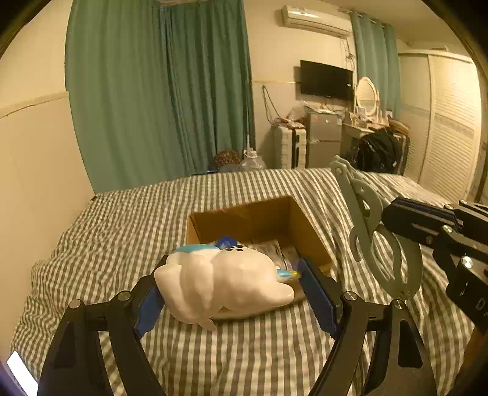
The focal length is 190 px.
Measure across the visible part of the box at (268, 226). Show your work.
Real size ≈ 22.4 cm
Edges: (201, 212), (319, 237)
Apparent size = √((319 − 201)² + (237 − 212)²) = 121 px
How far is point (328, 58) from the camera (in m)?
1.531
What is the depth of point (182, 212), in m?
0.520
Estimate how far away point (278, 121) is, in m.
1.951
